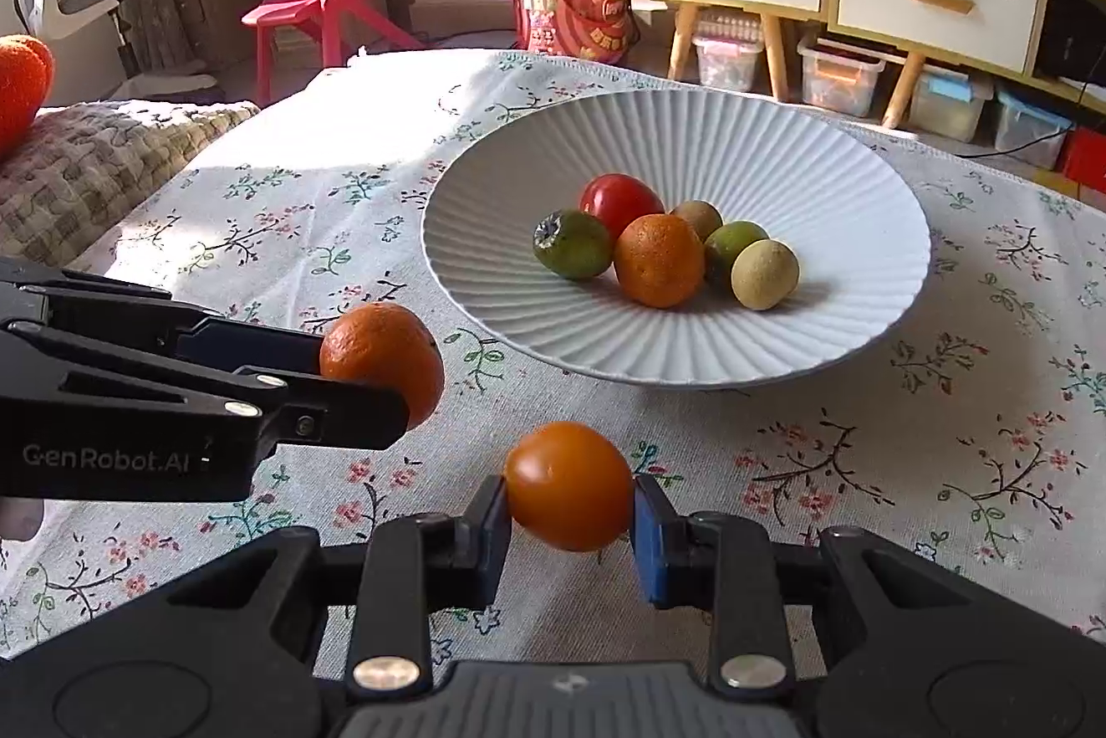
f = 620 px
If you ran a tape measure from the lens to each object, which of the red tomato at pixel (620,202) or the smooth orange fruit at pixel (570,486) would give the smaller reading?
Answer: the smooth orange fruit
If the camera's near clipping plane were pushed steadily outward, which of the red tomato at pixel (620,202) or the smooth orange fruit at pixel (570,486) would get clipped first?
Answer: the smooth orange fruit
